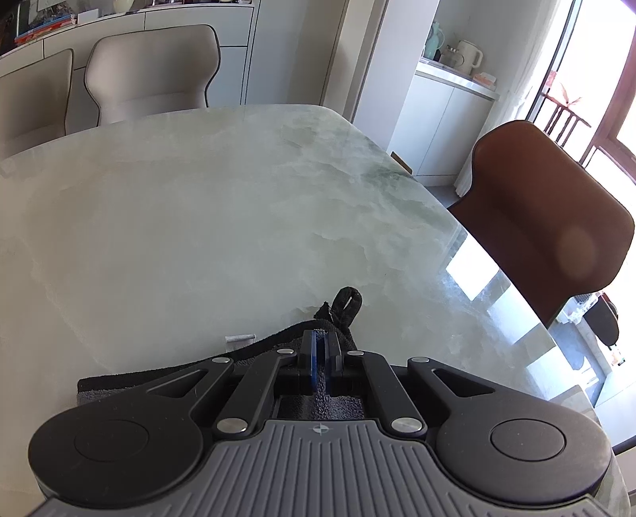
Of pixel (322, 326) and pixel (365, 87), the more distant from the viewpoint is pixel (365, 87).
The distance between the lens and pixel (378, 96) is 106 centimeters.
In camera coordinates, pixel (435, 165) has a depth of 176 centimeters.
The distance from the camera to pixel (116, 151) comes out to 30 centimeters.
